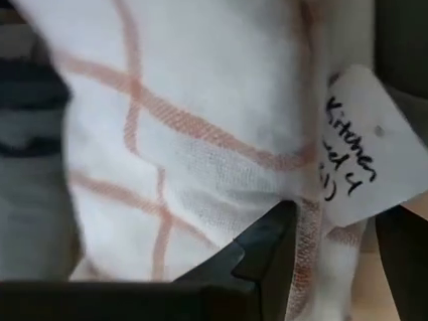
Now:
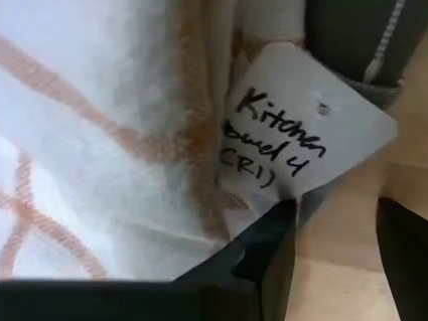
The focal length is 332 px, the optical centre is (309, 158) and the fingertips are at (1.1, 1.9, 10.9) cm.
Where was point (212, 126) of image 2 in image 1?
[315, 146]
